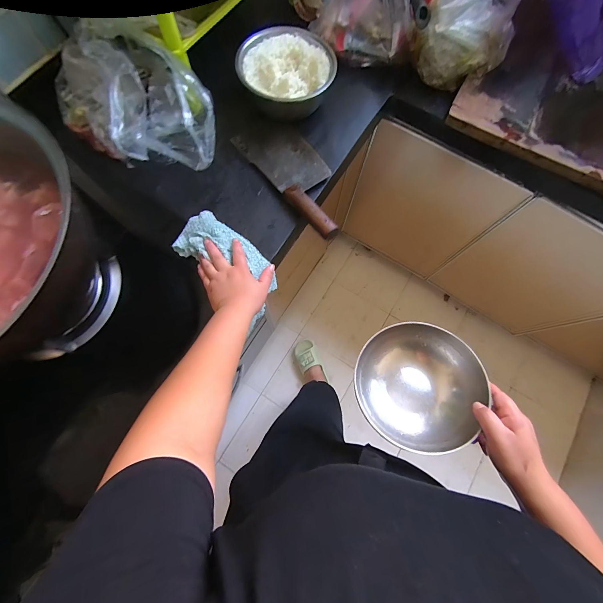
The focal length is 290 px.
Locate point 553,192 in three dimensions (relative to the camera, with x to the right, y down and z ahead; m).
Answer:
(0.569, -0.245, 0.645)

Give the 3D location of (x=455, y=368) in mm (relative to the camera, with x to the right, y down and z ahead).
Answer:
(228, 99, 423)

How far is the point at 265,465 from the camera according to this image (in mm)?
467

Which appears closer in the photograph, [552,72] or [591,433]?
[552,72]

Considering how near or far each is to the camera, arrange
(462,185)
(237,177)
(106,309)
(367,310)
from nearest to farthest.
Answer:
(106,309), (237,177), (462,185), (367,310)

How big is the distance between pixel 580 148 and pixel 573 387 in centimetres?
111.7

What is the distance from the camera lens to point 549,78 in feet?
2.021

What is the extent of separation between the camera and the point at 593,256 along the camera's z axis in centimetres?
78.5

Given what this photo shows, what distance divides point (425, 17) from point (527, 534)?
78.8cm

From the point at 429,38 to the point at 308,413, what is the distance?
84.1cm

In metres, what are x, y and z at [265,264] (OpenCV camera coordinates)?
(-0.064, -0.065, 0.501)

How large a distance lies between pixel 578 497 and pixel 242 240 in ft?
5.472

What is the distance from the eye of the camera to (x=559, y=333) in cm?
117.2

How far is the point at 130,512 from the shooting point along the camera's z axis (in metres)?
0.205

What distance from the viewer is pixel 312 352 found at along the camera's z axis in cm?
120.6

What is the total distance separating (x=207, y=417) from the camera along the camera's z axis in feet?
0.996

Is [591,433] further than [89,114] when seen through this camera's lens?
Yes

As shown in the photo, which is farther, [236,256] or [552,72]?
[552,72]

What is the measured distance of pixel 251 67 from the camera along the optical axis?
550mm

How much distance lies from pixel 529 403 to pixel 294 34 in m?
1.688

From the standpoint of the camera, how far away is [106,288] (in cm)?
49.2

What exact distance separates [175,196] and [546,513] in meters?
0.701

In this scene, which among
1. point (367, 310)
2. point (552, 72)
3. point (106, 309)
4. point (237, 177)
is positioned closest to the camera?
point (106, 309)
